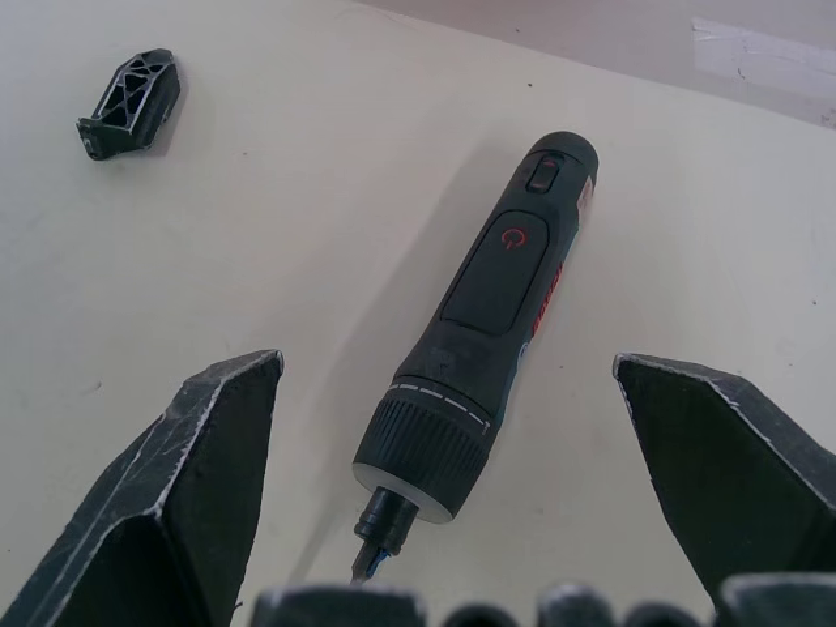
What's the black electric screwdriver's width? About 29 millimetres, judging by the image.
